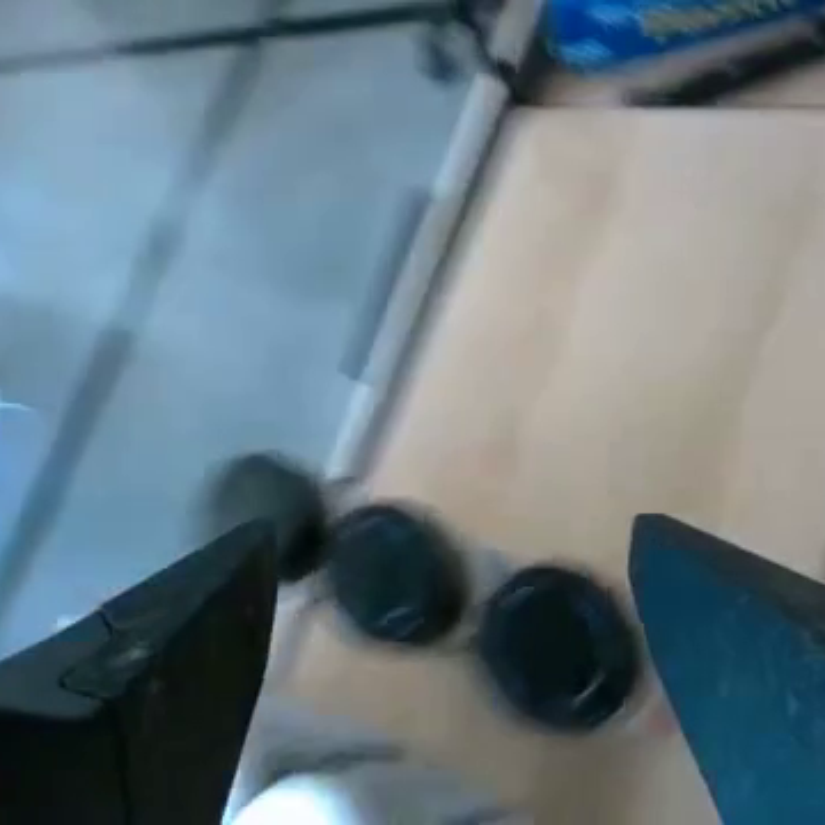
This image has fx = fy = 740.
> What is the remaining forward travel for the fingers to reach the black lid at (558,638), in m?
That'd be 0.062m.
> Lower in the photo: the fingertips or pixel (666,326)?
The fingertips are lower in the photo.
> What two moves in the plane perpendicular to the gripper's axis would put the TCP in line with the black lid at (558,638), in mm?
You'd move 32mm right and 62mm down.
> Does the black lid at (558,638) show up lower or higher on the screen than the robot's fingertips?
In the picture, the black lid at (558,638) appears lower than the robot's fingertips.
